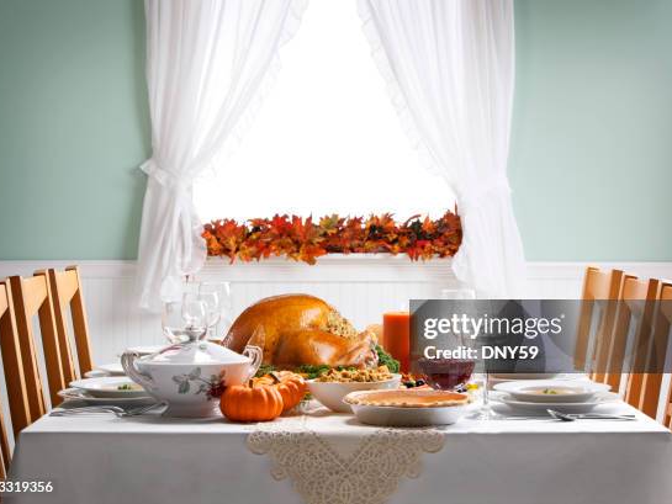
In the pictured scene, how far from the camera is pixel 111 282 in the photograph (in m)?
3.86

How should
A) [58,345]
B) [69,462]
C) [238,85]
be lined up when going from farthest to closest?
[238,85]
[58,345]
[69,462]

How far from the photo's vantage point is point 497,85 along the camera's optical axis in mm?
3801

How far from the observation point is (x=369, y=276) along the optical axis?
12.7ft

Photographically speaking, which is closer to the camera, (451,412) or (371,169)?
(451,412)

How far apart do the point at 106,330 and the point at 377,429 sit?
98.5 inches

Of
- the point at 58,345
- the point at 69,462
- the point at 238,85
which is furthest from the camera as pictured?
the point at 238,85

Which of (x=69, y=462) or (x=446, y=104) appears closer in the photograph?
(x=69, y=462)

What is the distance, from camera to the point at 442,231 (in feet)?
12.6

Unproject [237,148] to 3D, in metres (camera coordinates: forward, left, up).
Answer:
(3.81, 0.39, 0.41)

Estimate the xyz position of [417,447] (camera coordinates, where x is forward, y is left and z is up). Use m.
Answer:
(1.53, -0.13, -0.31)

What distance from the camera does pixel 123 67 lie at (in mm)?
3847

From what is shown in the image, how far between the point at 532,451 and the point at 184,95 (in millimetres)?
2569

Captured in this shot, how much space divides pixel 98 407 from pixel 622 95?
2858 millimetres

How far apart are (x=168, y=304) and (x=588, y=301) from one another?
5.50ft

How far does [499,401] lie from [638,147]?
7.99 feet

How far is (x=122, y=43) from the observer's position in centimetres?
384

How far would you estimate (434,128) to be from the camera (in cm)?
381

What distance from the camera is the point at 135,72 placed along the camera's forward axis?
3845mm

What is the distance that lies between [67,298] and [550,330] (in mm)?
2156

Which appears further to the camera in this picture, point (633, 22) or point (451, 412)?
point (633, 22)

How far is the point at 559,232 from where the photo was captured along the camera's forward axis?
395 centimetres

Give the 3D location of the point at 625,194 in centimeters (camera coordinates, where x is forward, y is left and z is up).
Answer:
(395, -121, 24)
